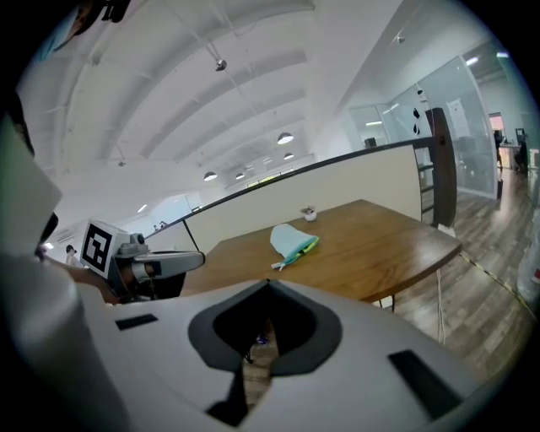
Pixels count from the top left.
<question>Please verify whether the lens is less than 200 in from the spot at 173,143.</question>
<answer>Yes.</answer>
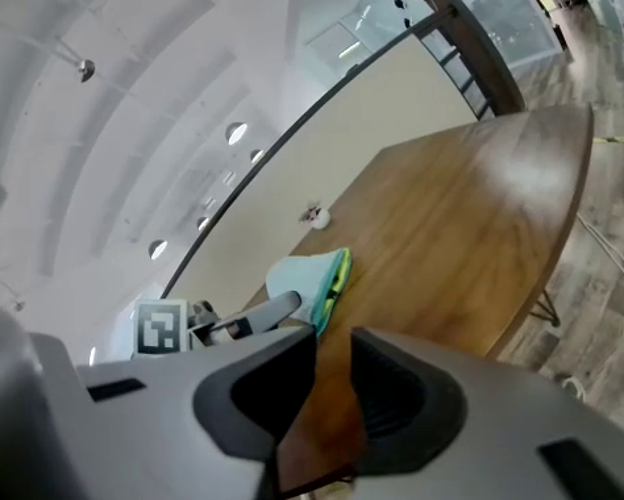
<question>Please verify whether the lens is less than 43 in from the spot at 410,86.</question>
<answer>Yes.</answer>
